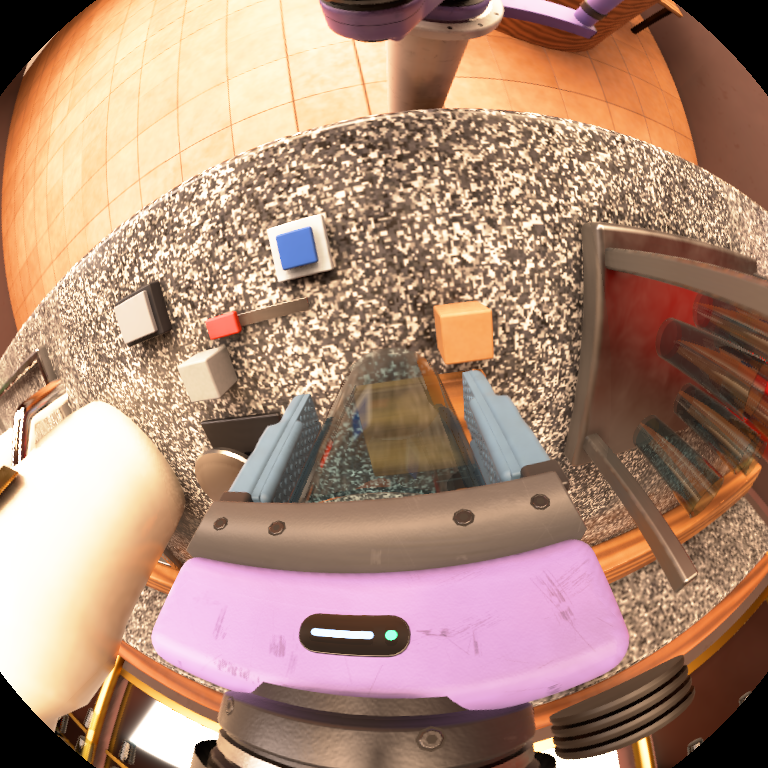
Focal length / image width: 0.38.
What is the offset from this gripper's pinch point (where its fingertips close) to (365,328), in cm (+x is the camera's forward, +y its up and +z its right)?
(15.6, 7.2, -2.3)

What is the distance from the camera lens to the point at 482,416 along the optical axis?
106 mm

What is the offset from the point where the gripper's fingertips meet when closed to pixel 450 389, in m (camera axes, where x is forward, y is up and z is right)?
(0.161, 0.005, 0.071)

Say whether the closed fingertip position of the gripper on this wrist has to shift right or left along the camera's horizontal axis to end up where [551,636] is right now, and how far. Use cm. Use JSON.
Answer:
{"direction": "right", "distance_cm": 2.4}

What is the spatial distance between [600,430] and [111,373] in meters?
0.77

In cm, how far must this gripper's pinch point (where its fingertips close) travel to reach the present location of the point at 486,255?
21.4

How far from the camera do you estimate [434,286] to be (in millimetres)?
287

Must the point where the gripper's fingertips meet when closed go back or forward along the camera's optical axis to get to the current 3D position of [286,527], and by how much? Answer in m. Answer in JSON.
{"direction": "back", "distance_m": 0.093}

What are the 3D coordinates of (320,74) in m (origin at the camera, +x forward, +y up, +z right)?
(0.737, 1.390, -0.285)

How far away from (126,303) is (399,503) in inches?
16.47

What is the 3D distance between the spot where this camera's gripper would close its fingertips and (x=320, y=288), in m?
0.19

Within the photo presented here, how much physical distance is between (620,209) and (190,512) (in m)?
0.90

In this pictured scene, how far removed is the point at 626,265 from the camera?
0.630 ft

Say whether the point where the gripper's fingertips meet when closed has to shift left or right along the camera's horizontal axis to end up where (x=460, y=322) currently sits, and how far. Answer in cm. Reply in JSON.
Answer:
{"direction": "right", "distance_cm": 6.7}

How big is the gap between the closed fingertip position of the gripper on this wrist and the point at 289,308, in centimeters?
20.1

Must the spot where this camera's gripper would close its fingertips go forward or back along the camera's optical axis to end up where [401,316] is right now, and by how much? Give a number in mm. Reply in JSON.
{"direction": "forward", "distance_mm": 150}

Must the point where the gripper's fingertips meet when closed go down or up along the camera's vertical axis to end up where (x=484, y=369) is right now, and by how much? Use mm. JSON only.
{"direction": "up", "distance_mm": 29}

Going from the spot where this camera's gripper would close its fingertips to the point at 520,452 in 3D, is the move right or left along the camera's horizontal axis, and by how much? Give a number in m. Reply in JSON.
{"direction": "right", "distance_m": 0.040}

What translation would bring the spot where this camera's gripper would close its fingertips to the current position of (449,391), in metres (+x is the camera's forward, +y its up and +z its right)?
(0.163, 0.003, 0.070)

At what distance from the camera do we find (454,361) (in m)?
0.27
